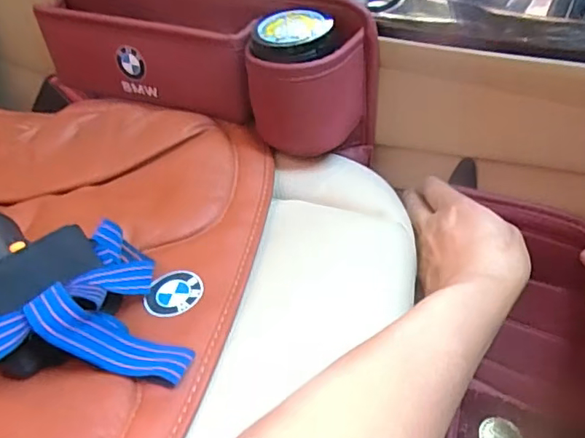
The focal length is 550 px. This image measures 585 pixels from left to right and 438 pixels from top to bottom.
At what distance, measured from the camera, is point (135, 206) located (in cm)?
43.3

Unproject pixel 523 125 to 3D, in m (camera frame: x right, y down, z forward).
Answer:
(0.189, -0.076, 0.443)

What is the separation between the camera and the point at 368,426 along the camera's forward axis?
215 mm

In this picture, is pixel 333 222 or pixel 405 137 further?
pixel 405 137

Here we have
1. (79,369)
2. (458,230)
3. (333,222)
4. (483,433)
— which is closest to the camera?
(79,369)

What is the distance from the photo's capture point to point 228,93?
46.4 cm

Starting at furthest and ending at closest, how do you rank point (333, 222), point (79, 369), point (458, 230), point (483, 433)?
point (483, 433) → point (333, 222) → point (458, 230) → point (79, 369)

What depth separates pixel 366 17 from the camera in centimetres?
42.5

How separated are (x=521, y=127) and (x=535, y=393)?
0.25 metres

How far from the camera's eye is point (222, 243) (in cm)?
39.6

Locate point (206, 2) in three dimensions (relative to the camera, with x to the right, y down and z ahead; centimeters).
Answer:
(-7.3, -18.6, 49.0)

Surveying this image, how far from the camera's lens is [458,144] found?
472mm

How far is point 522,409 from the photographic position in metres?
0.50

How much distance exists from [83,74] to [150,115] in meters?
0.10

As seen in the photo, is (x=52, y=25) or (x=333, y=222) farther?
(x=52, y=25)

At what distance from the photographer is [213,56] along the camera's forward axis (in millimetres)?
454

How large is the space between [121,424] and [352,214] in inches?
9.10

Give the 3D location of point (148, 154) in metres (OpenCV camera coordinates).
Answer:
(-0.122, -0.054, 0.479)

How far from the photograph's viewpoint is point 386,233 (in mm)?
424

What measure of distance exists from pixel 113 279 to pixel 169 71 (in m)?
0.22

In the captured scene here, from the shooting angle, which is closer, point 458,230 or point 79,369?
point 79,369

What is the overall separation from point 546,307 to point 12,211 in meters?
0.48

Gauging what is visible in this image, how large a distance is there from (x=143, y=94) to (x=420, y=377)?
37.7cm
